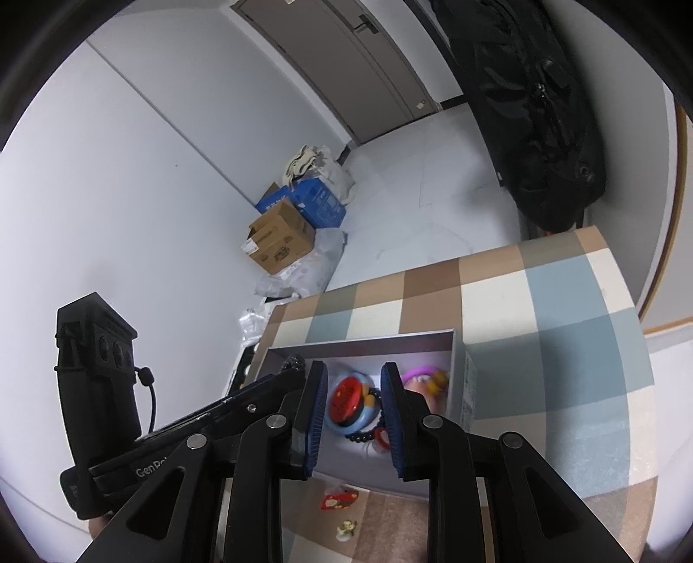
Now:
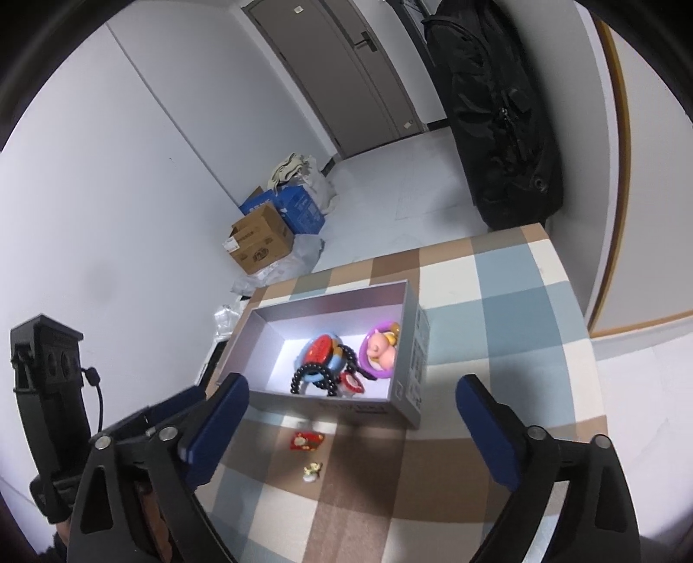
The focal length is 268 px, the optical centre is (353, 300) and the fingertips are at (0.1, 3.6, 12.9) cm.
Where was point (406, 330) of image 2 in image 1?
[455, 389]
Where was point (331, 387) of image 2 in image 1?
[363, 443]
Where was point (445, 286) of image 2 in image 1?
[493, 312]
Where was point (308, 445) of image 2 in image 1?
[341, 504]
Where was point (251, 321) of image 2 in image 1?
[269, 360]
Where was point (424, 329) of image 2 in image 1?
[472, 379]
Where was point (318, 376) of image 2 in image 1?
[348, 429]
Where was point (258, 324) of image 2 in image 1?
[277, 362]
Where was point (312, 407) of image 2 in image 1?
[343, 465]
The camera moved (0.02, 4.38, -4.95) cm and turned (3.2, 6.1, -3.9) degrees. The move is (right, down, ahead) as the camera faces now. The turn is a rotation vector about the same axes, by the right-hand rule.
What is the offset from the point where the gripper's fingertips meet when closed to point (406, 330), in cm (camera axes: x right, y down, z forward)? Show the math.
In image 1: (455, 389)
Lens distortion: too large to triangulate
Depth ≈ 17.9 cm
Right of the camera = (x − centre x) × depth ÷ focal length = (406 − 353) × 17.9 ÷ 268 = 3.5 cm
Down from the camera = (y − centre y) × depth ÷ focal length = (330 − 300) × 17.9 ÷ 268 = 2.0 cm
From the fingertips = (right, down, depth) − fingertips = (3.5, 2.0, 17.9) − (0.1, 3.6, 12.9) = (3.4, -1.6, 5.0) cm
Between the fingers? no
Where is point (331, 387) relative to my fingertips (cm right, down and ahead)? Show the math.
In image 1: (363, 443)
Lens distortion: too large to triangulate
Depth ≈ 22.3 cm
Right of the camera ≈ -1.9 cm
Down from the camera ≈ 7.5 cm
From the fingertips = (right, down, depth) − fingertips = (-1.9, 7.5, 22.3) − (0.1, 3.6, 12.9) = (-2.0, 3.9, 9.4) cm
Between the fingers? no
